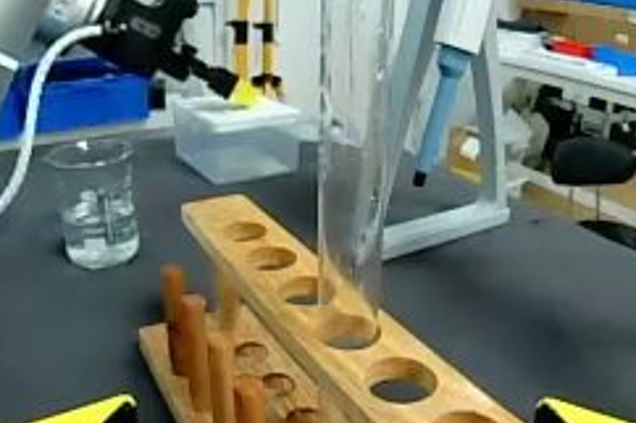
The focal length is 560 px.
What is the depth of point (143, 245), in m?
0.422
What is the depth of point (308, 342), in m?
0.180
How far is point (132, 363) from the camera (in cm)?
28.9
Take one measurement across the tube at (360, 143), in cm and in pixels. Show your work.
Physical size ≈ 1.9 cm
Endpoints: (319, 142), (384, 145)
Apparent size = sqrt((384 - 319)^2 + (145 - 142)^2) = 65 px
